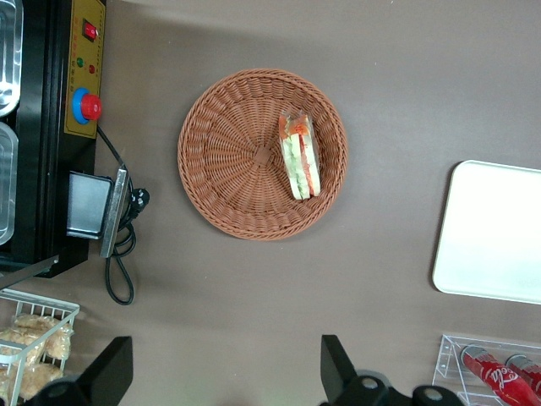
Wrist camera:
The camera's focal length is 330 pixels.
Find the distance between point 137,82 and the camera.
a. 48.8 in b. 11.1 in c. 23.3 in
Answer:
c
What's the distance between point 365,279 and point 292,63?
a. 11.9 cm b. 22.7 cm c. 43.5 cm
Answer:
c
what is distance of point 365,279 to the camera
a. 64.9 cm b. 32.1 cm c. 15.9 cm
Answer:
a
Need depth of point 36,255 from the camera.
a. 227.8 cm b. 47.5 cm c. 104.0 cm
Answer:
b
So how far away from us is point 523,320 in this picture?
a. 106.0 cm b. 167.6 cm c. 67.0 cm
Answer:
c
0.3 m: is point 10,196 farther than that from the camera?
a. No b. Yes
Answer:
b
